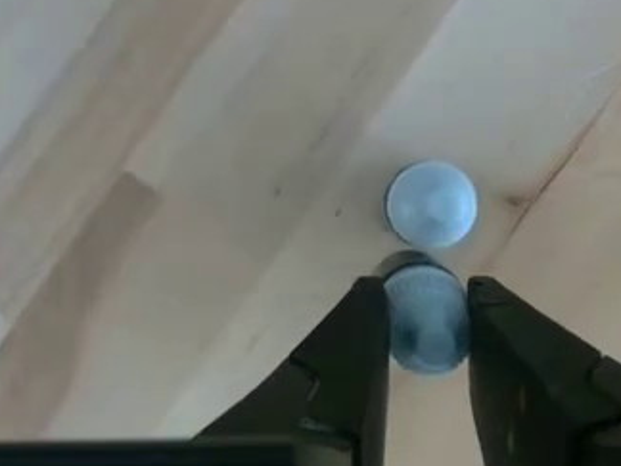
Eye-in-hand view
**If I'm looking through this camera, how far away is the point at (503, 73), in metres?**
0.148

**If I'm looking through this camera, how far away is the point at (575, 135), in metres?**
0.147

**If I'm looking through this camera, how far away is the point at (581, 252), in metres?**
0.148

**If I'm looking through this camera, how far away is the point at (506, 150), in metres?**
0.149

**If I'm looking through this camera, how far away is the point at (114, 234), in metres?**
0.159

